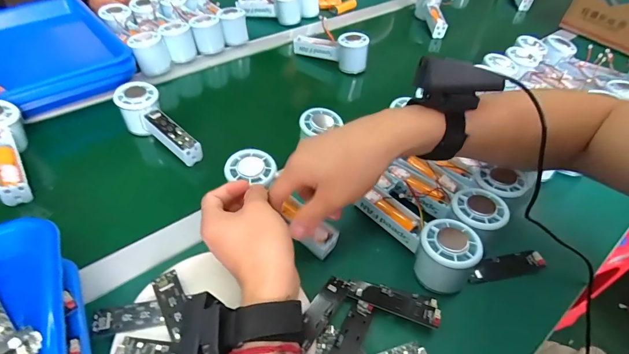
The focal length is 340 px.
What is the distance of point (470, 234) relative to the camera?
0.34m

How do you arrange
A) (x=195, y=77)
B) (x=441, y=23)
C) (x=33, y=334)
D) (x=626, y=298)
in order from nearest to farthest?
1. (x=33, y=334)
2. (x=195, y=77)
3. (x=441, y=23)
4. (x=626, y=298)

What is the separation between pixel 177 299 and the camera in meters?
0.31

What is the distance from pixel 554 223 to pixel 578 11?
2.050ft

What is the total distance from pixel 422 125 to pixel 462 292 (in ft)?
0.61

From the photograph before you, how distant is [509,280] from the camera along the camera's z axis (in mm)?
366

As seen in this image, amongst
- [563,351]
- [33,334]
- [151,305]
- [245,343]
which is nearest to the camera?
[245,343]

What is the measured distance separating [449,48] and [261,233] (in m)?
1.31

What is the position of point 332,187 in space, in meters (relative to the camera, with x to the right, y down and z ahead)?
(0.016, 0.009, 0.296)

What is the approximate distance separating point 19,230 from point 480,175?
0.48m

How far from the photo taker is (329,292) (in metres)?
0.33

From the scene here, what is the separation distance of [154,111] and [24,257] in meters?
0.24

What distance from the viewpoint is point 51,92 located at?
496mm

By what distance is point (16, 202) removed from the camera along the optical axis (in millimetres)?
401

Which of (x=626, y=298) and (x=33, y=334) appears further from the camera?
(x=626, y=298)

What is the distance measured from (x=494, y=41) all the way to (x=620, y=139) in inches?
49.00

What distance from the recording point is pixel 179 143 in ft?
1.47

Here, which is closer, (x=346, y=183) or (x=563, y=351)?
(x=346, y=183)

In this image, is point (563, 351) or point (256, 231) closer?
point (256, 231)

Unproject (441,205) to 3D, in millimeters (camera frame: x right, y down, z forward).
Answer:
(146, 32, 387)

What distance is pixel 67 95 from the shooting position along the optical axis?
51.0 cm

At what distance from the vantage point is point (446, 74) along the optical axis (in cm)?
27.5

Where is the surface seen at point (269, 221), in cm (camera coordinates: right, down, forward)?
(-3.8, 3.8, 28.2)
